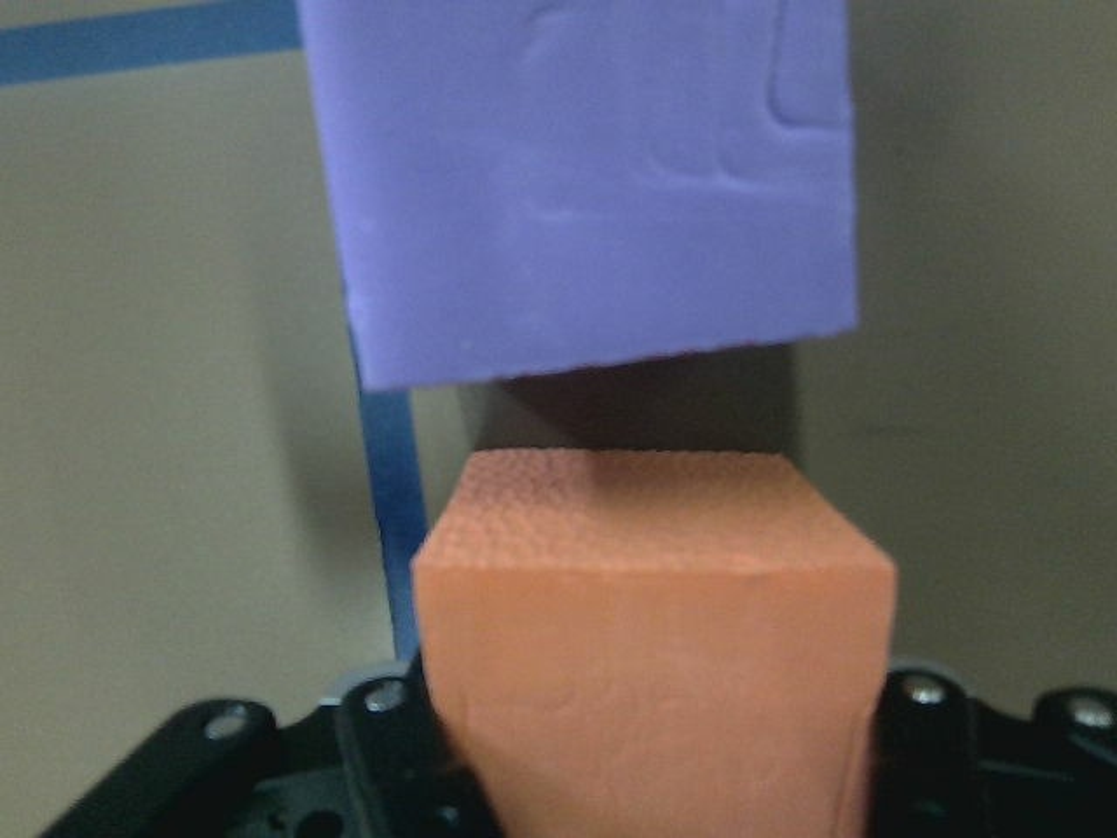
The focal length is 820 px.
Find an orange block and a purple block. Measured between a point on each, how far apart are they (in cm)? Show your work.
Orange block: pixel (657, 627), depth ≈ 10.1 cm
Purple block: pixel (576, 182), depth ≈ 9.2 cm
Gap across the image ≈ 5.3 cm
Depth gap = 10.1 − 9.2 = 0.9 cm
Total distance = √(gap across the image² + depth gap²) = √(5.3² + 0.9²) = 5.4 cm
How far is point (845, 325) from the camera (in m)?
0.095
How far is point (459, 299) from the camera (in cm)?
9.5
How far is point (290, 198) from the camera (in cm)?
15.4
